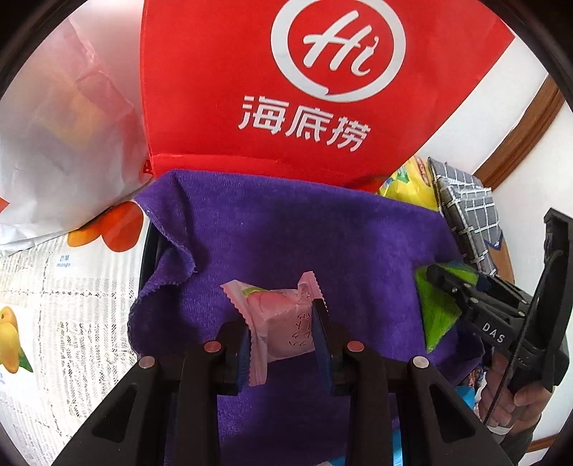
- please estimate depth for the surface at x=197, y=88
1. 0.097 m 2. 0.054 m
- 1
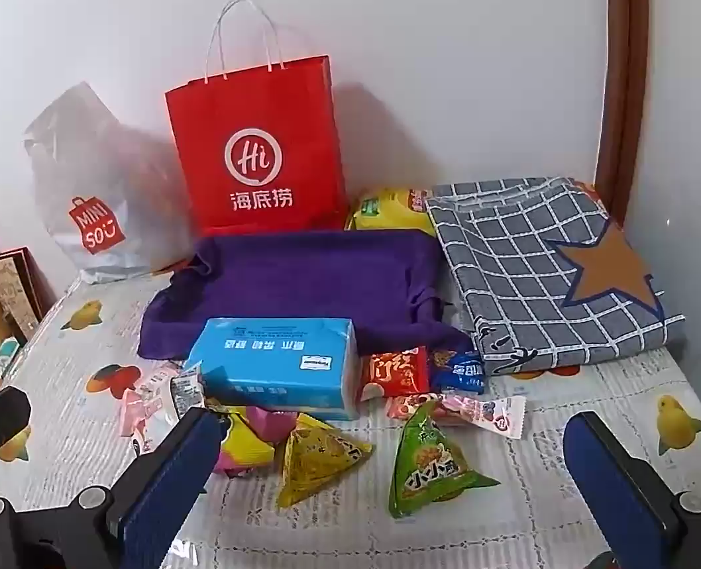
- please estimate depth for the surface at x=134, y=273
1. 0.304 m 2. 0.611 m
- 2
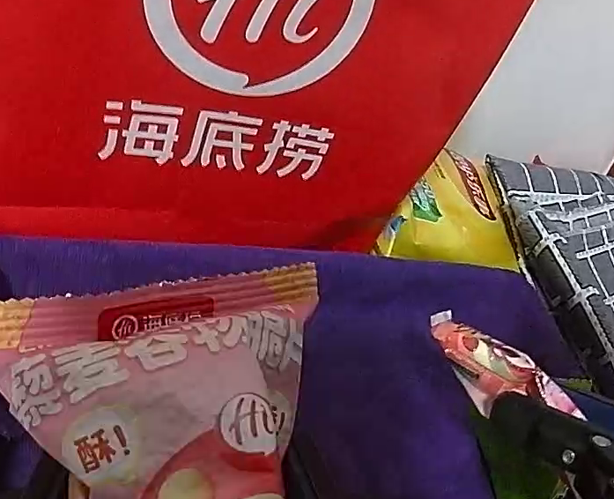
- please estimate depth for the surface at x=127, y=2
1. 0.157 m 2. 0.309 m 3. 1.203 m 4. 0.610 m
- 1
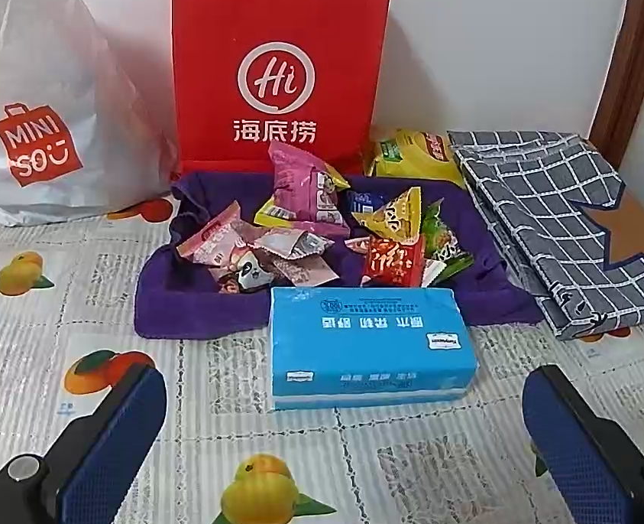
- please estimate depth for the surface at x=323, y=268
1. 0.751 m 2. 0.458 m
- 2
